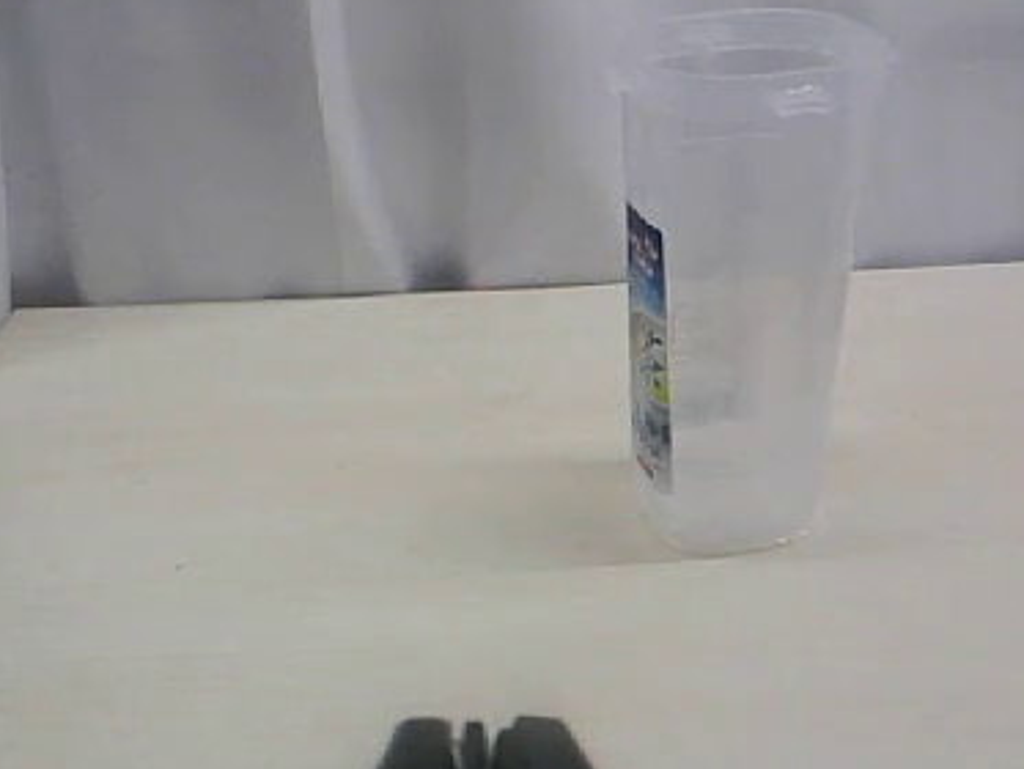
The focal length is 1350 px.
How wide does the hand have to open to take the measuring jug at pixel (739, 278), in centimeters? Somewhere near 7.2 cm.
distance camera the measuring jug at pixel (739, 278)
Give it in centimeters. Depth: 41.8 cm.
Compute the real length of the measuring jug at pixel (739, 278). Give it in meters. My estimate is 0.181 m.
